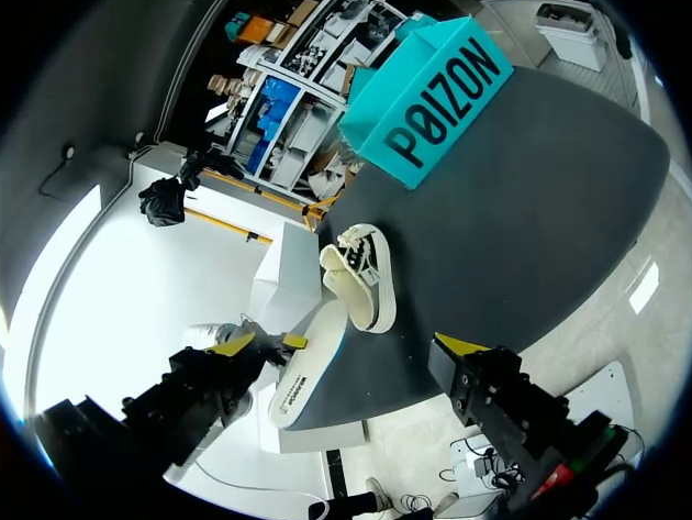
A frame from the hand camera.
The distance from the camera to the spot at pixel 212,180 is 2.1m.
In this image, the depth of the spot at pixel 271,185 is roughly 2.5m.
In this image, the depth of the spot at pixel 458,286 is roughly 0.3m.
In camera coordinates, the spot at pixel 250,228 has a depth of 2.4m.
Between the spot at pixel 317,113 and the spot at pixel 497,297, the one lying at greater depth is the spot at pixel 317,113.
